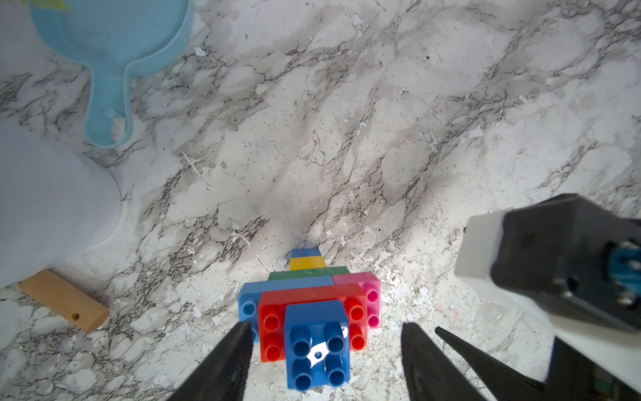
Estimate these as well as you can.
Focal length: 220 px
**If depth keying removed only the more distant of the wooden handle at [64, 300] and the light-blue brick at [247, 302], would the light-blue brick at [247, 302] stay in the picture?**
Yes.

**A point further along the ray from the light-blue brick at [247, 302] past the wooden handle at [64, 300] lies on which side of the wooden handle at [64, 300], right or left?**
Left.

**If a cursor that belongs on the wooden handle at [64, 300] sat on the dark blue brick at [316, 343] instead, which way would it be off, left or right?**
Right.

**Is the gripper's right side, from the camera's view, the side facing the light-blue brick at [247, 302]?**
No.

**After a vertical cut through the gripper's center, which piece, left or right, should I keep to hold on to the short handle at [110, 94]?**
Left.

**If the image were rotated 180 degrees, which side would the short handle at [110, 94] be on, right or left?**
Right.

